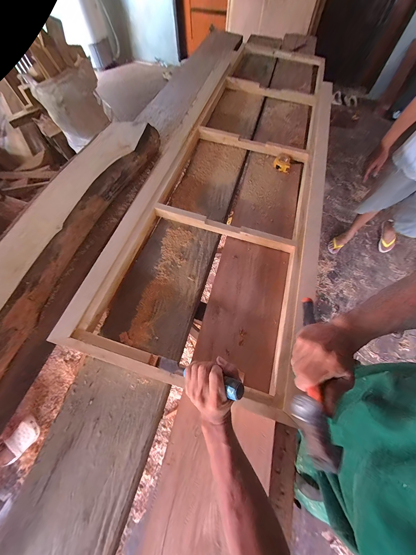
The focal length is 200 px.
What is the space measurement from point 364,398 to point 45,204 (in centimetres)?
87.3

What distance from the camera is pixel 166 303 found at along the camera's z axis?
564mm

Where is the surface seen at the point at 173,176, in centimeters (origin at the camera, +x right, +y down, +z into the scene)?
(-12.9, -37.5, 75.1)

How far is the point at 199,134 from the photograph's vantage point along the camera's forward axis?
2.729 ft

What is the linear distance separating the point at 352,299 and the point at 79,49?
2.351 metres

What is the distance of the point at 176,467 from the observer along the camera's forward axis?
1.380 feet

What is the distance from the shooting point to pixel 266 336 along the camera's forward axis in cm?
53.3

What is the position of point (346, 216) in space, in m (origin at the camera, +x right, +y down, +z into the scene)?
(1.103, -0.482, 1.608)

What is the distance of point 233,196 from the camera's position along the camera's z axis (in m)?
0.752

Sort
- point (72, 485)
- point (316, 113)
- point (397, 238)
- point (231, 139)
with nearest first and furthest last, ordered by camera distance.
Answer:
point (72, 485) → point (231, 139) → point (316, 113) → point (397, 238)

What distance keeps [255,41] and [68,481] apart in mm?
2045

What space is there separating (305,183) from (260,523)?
84.4 cm

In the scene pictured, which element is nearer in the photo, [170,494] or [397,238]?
[170,494]

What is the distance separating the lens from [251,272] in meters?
0.609

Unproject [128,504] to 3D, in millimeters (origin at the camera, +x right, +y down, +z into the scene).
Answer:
(-153, 434, 387)

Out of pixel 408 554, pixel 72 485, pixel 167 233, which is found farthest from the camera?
pixel 167 233

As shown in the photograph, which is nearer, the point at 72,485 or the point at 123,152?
the point at 72,485

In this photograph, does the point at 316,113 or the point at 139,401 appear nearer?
the point at 139,401

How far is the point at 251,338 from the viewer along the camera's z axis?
20.97 inches

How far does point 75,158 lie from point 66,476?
840 millimetres

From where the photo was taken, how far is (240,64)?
1.139 metres

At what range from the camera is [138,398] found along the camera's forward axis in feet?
1.524

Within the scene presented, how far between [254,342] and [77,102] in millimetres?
1771
